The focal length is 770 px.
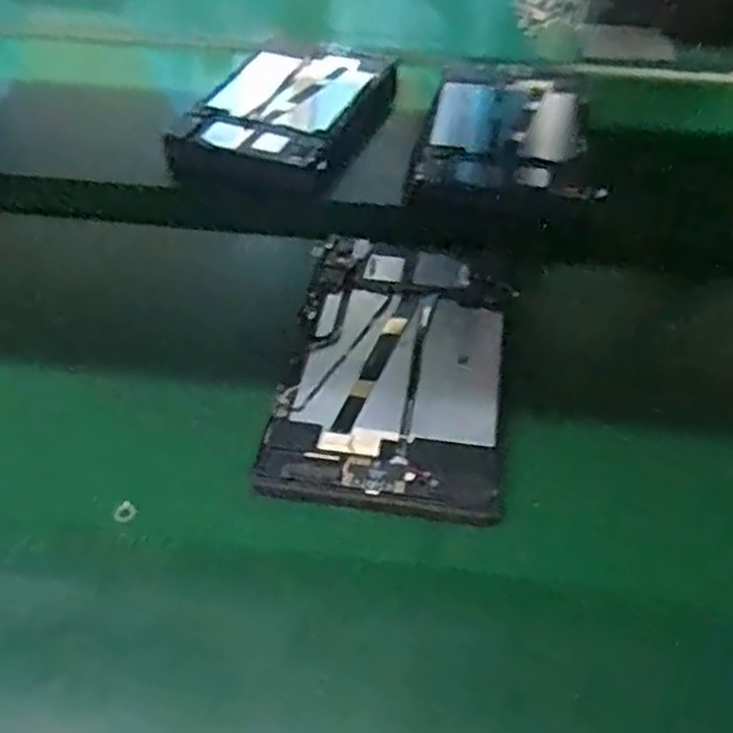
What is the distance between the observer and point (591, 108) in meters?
0.756

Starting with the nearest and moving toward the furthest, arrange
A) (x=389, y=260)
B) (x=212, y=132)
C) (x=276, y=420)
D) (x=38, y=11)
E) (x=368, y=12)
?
(x=276, y=420)
(x=389, y=260)
(x=212, y=132)
(x=38, y=11)
(x=368, y=12)

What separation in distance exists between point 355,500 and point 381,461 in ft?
0.098

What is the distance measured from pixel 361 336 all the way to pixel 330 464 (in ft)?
0.383

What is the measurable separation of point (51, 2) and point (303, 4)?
0.345 metres

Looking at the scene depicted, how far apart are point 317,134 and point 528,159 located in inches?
7.72

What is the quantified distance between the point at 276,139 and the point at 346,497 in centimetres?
39.6

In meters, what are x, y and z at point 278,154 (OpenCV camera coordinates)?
(-0.081, -0.195, 0.707)

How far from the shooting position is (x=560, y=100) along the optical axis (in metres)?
0.766

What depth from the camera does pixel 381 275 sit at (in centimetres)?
59.8

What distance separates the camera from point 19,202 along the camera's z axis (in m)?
0.708

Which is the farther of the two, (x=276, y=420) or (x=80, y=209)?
(x=80, y=209)

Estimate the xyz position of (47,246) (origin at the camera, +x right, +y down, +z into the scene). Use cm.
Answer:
(-30.0, -11.2, 72.4)

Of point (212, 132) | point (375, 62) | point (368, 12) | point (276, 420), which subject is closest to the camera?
point (276, 420)

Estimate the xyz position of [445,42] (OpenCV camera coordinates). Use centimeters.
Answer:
(12.8, -52.8, 125.5)

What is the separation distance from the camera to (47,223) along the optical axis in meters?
0.723

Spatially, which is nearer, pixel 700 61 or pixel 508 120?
pixel 508 120

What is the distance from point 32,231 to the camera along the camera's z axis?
2.365 ft

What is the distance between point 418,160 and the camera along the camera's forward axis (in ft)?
2.256

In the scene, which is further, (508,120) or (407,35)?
(407,35)

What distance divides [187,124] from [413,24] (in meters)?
0.630

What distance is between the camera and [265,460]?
1.561 feet

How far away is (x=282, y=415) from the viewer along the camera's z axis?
49.8cm
